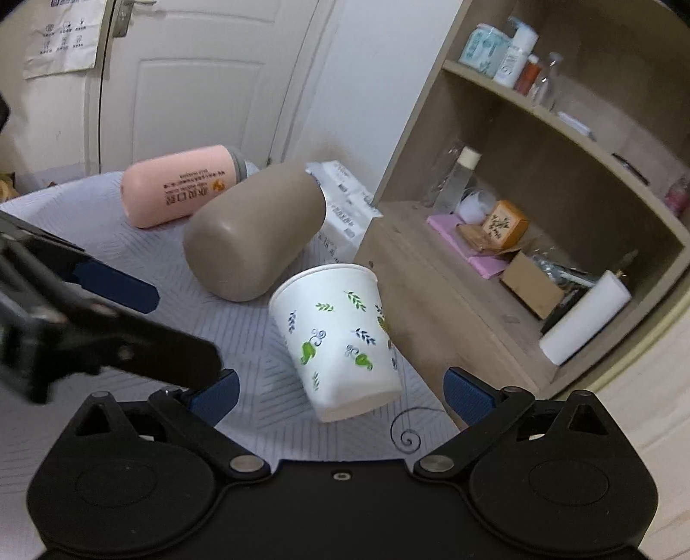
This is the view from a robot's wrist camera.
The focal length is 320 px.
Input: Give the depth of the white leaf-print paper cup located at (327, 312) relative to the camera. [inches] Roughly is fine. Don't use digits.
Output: seven inches
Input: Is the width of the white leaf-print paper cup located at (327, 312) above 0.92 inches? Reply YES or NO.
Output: YES
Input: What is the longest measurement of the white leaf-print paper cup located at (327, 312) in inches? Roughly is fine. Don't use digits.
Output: three inches
